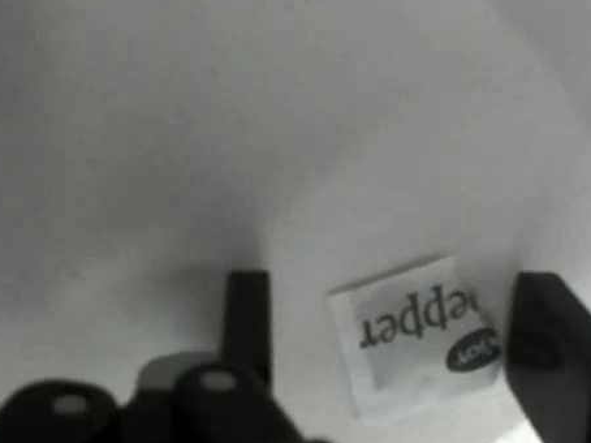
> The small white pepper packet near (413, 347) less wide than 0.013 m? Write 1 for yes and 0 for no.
0
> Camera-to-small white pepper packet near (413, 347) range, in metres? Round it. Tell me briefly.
It's about 0.17 m away.
